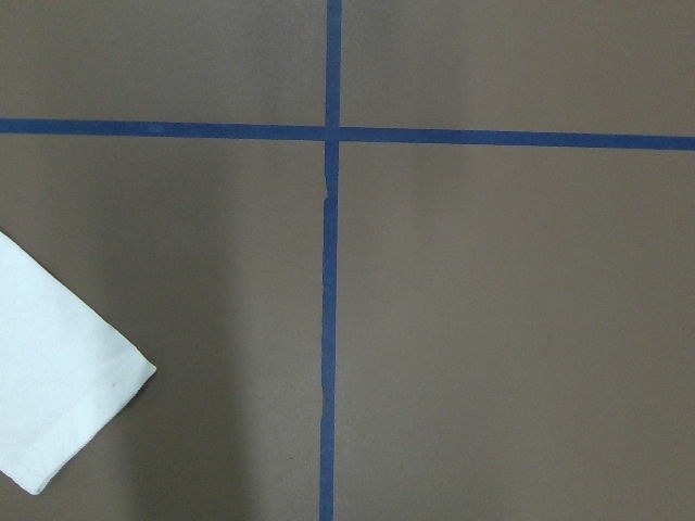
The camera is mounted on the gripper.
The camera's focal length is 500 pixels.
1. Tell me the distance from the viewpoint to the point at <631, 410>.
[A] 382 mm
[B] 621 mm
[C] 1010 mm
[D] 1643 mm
[A] 382 mm
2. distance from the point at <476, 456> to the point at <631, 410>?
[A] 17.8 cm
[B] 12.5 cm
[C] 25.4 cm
[B] 12.5 cm
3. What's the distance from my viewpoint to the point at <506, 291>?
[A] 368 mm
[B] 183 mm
[A] 368 mm
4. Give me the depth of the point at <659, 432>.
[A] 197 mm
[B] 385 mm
[B] 385 mm
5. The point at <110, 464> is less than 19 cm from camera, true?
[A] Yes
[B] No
[B] No
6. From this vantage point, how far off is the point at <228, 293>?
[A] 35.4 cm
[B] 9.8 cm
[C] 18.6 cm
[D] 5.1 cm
[A] 35.4 cm
